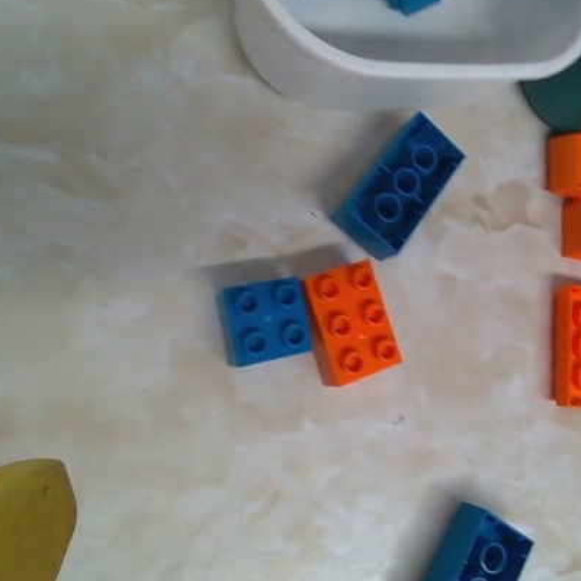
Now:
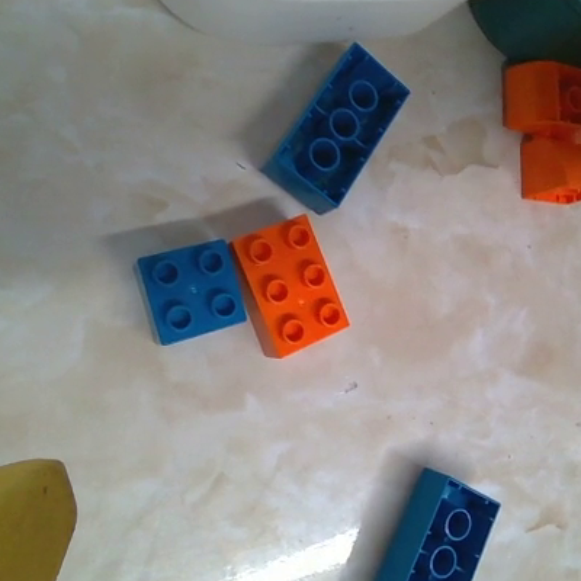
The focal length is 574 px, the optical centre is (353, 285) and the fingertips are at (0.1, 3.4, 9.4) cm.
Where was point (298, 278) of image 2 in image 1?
[360, 315]
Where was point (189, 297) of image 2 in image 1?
[265, 325]
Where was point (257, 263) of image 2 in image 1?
[325, 299]
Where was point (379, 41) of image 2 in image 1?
[441, 111]
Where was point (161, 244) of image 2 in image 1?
[241, 278]
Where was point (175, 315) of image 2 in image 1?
[251, 341]
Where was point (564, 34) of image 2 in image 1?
out of view
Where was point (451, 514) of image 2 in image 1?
[486, 548]
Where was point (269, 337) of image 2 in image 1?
[330, 367]
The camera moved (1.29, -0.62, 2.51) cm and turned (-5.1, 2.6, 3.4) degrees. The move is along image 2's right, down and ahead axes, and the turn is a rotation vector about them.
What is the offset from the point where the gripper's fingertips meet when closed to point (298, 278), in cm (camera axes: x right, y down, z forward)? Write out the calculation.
Match in image 1: (360, 315)
Lens distortion: small
Without the rotation = (360, 315) rotated by (5.1, -2.6, -3.4) degrees = (334, 264)
Shift in x = 334 - 298 = 36 px
Pixels from centre = 334 - 353 = -19 px
Depth = (focal length * move right - pixels from centre * move ahead) / shift = (574 * 1.29 - (-19) * 2.51) / 36 = (740.46 - (-47.69)) / 36 = 788.15 / 36 = 21.9 cm
Right of the camera = (x - centre x) * depth / focal length = (298 - 353) * 21.9 / 574 = -2.1 cm
Down from the camera = (y - centre y) * depth / focal length = (278 - 285) * 21.9 / 574 = -0.3 cm
Offset = (right, down, depth) - fingertips = (-2.1, -0.3, 21.9) - (0.1, 3.4, 9.4) = (-2.2, -3.7, 12.5) cm
Would the fingertips close on that exact spot? no
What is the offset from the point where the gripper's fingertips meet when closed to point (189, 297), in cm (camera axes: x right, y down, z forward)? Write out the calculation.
Match in image 1: (265, 325)
Lens distortion: small
Without the rotation = (265, 325) rotated by (5.1, -2.6, -3.4) degrees = (239, 280)
Shift in x = 239 - 189 = 50 px
Pixels from centre = 239 - 353 = -114 px
Depth = (focal length * move right - pixels from centre * move ahead) / shift = (574 * 1.29 - (-114) * 2.51) / 50 = (740.46 - (-286.14)) / 50 = 1026.6 / 50 = 20.5 cm
Right of the camera = (x - centre x) * depth / focal length = (189 - 353) * 20.5 / 574 = -5.9 cm
Down from the camera = (y - centre y) * depth / focal length = (297 - 285) * 20.5 / 574 = 0.4 cm
Offset = (right, down, depth) - fingertips = (-5.9, 0.4, 20.5) - (0.1, 3.4, 9.4) = (-6.0, -3.0, 11.1) cm
Would the fingertips close on that exact spot? no
